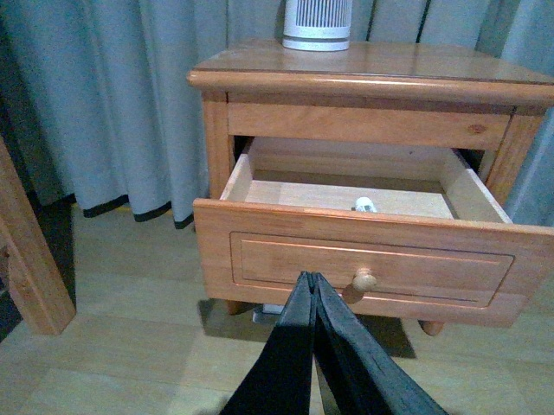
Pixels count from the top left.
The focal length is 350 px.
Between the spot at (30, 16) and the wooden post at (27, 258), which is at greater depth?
the spot at (30, 16)
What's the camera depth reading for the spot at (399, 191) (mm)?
591mm
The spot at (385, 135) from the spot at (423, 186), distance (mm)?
184mm
